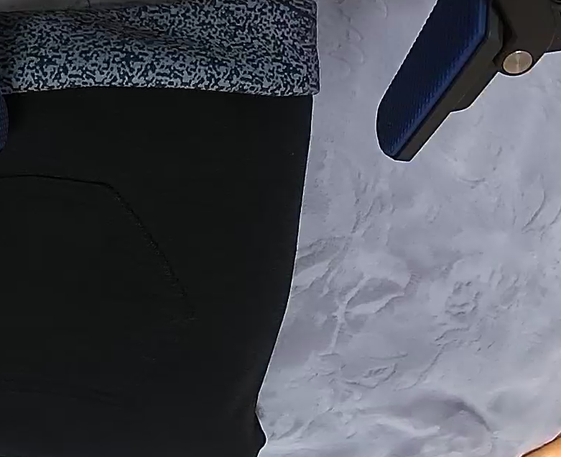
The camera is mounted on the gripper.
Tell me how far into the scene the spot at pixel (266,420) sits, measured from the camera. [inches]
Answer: 9.4 inches
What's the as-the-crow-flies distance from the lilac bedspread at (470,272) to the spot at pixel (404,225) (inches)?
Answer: 2.2 inches
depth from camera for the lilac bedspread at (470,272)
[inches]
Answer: 9.1 inches
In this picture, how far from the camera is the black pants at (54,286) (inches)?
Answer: 5.3 inches
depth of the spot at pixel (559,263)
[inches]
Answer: 9.6 inches
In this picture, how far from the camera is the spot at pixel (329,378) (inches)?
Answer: 9.2 inches
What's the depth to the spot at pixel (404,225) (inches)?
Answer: 8.2 inches
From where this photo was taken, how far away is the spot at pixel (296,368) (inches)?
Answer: 9.0 inches
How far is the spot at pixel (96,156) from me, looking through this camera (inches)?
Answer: 4.8 inches
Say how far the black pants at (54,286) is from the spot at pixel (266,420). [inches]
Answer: 6.1 inches
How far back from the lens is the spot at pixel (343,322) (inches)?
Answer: 8.8 inches
